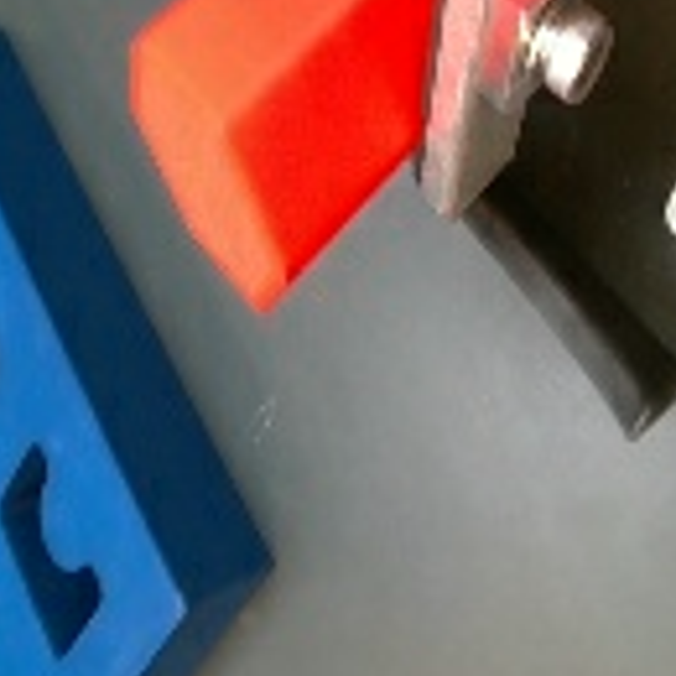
For point (657, 132) versus point (418, 2), closer to the camera is point (418, 2).
In this image, the depth of point (673, 465) is roughly 9 inches.
The camera sees point (455, 590) at a depth of 10 inches.
Comparing point (137, 267) with point (611, 564), the nearer to the camera is point (611, 564).
In camera coordinates, point (273, 39) has a depth of 5 inches.
Measured point to point, point (418, 2) and point (657, 132) are 5 inches apart.
